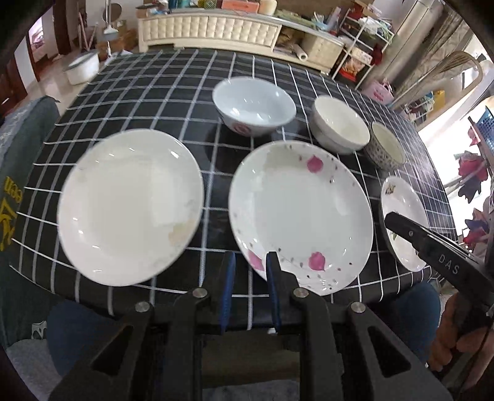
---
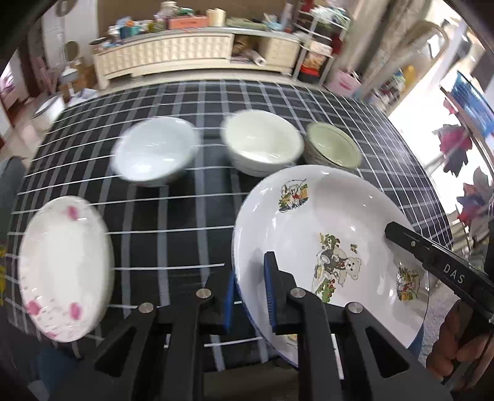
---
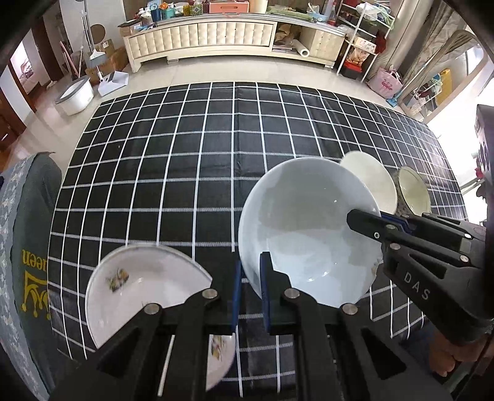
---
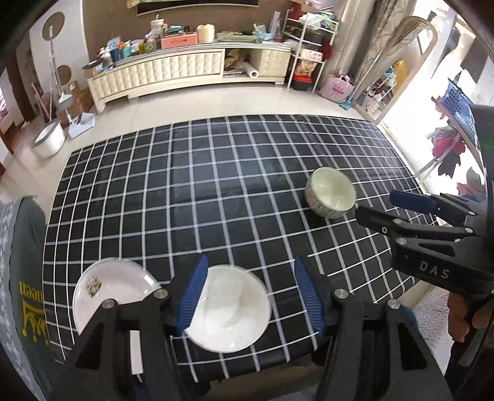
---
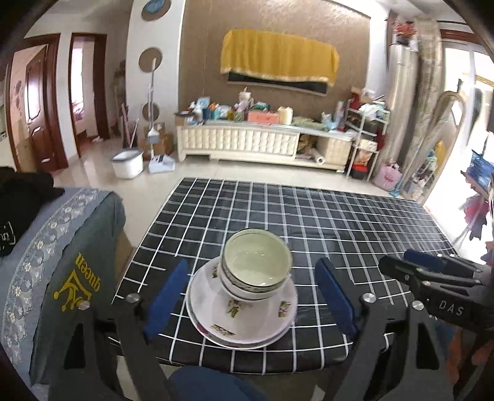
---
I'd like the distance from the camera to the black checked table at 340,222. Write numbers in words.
Fifty-three centimetres
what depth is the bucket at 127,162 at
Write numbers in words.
One hundred thirty-four centimetres
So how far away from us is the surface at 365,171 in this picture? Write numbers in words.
One hundred seventy-seven centimetres
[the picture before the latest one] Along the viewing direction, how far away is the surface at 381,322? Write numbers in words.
Six centimetres
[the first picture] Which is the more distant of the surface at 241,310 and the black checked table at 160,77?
The black checked table at 160,77
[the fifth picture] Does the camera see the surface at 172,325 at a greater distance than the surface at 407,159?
No
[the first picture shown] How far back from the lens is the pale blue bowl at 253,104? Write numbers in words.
Twenty-six centimetres
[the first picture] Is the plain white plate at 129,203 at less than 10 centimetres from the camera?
No
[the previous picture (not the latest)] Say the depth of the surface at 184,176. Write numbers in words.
Thirty-seven centimetres
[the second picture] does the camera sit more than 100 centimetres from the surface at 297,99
No
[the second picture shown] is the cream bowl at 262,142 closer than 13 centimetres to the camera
No
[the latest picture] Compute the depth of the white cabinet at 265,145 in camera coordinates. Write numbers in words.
One hundred seventy-two centimetres
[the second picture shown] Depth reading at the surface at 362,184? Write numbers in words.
Seventeen centimetres
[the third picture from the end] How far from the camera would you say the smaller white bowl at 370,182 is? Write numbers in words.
Twenty-six centimetres
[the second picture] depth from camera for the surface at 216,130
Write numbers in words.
Thirty-two centimetres
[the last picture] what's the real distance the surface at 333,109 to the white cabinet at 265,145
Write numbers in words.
Ninety-four centimetres
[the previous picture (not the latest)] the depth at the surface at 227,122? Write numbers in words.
Forty-eight centimetres
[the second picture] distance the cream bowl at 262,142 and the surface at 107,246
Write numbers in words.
Twenty-six centimetres
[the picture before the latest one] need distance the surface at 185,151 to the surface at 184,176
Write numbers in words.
Seven centimetres
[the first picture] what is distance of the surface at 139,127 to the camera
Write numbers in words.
Twenty-three centimetres
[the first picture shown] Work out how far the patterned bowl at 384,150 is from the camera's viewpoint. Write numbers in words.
Twenty-six centimetres
